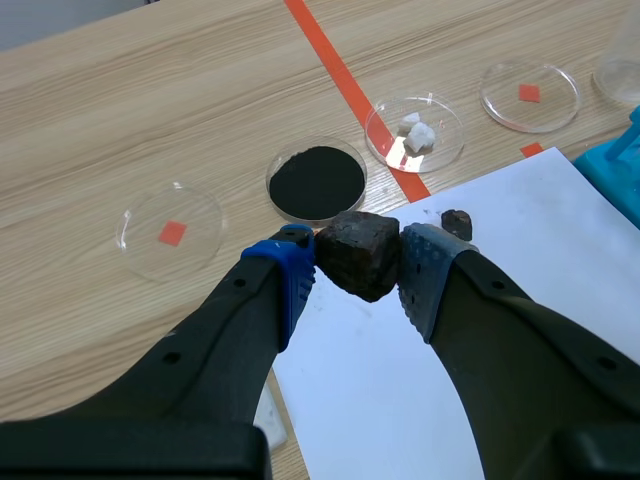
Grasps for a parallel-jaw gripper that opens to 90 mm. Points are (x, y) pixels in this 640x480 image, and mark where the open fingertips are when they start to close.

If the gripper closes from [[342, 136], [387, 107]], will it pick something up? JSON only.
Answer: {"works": false, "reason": "misses"}

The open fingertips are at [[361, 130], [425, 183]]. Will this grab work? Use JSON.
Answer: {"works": false, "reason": "misses"}

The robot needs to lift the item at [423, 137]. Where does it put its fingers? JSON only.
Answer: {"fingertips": [[383, 112], [451, 160]]}

